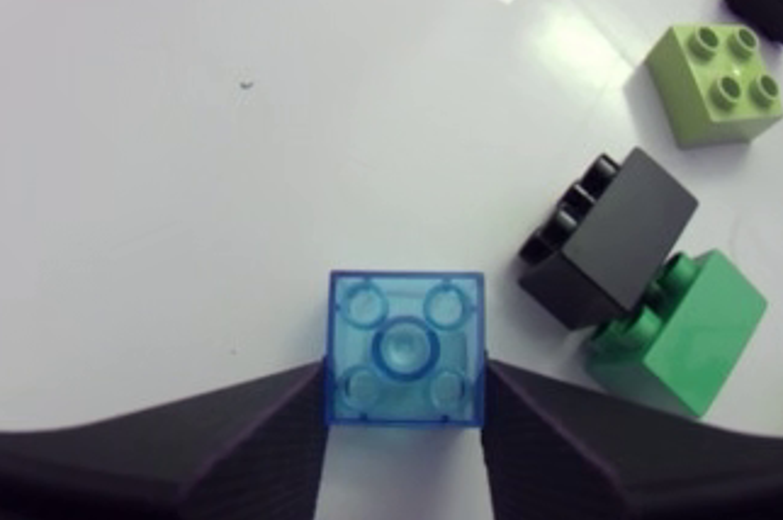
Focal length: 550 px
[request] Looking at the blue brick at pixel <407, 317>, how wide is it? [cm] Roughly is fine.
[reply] approximately 3 centimeters
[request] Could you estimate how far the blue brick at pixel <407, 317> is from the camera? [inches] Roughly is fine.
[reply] approximately 4 inches
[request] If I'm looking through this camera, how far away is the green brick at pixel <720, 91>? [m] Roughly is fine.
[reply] approximately 0.13 meters
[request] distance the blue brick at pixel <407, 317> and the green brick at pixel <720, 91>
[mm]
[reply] approximately 101 millimeters
